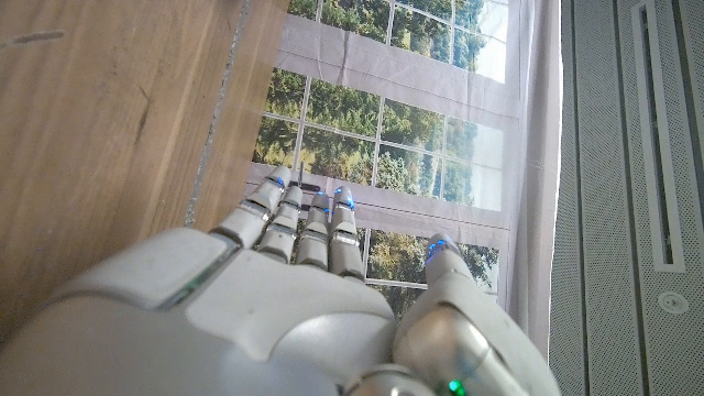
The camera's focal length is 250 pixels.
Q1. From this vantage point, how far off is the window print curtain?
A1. I'd say 694 mm.

